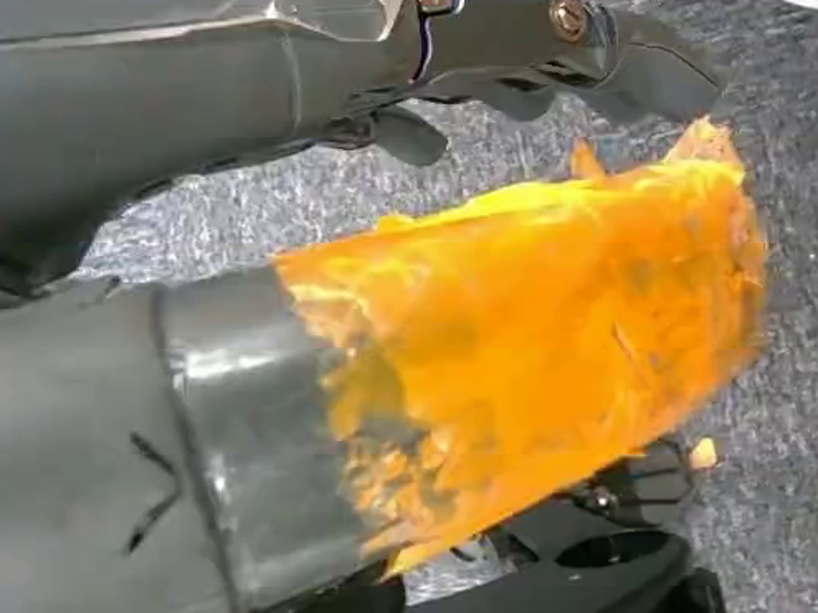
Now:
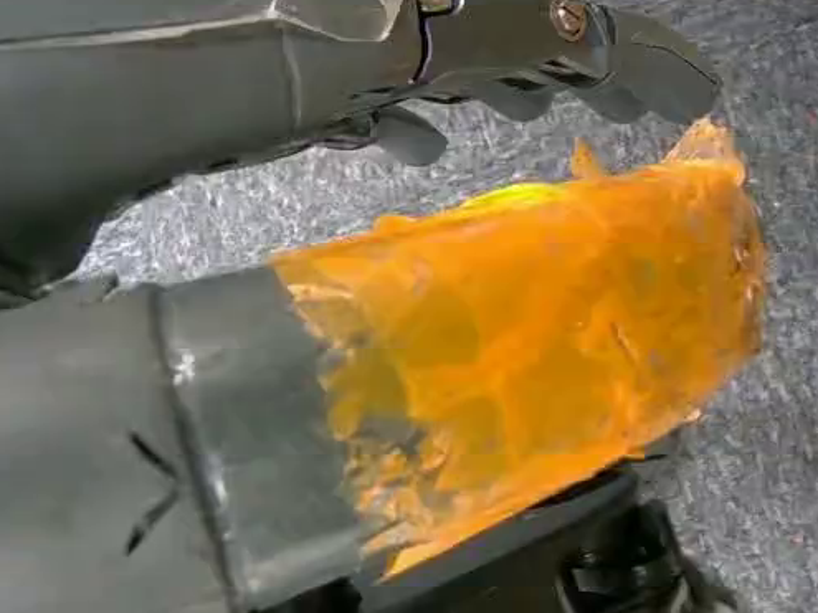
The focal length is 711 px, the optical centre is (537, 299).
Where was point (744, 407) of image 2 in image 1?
[761, 457]
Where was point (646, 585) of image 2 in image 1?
out of view
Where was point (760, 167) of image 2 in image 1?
[798, 217]
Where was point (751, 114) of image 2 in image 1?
[793, 163]
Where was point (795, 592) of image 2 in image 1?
out of view
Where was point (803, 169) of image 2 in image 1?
out of view
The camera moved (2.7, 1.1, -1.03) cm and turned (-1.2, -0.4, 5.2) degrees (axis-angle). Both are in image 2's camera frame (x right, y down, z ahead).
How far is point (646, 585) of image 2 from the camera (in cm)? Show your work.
In image 1: out of view, so can't triangulate
Depth by eye ≈ 24.9 cm
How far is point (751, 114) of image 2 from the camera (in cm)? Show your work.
In image 1: (793, 163)
Lens distortion: small
Without the rotation = (793, 163) rotated by (1.2, 0.4, -5.2) degrees = (786, 124)
Disparity in x = 786 - 751 = 35 px
Pixels from centre = 786 - 537 = 249 px
Depth = (focal length · move right - pixels from centre · move ahead) / disparity = (711 · 2.7 - 249 · (-1.03)) / 35 = (1919.7 - (-256.47)) / 35 = 2176.17 / 35 = 62.2 cm
